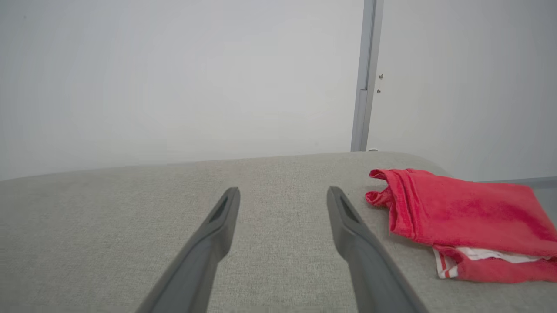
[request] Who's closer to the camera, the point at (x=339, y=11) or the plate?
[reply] I can't see the plate here.
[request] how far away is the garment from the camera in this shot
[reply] The camera is 0.241 meters from the garment.
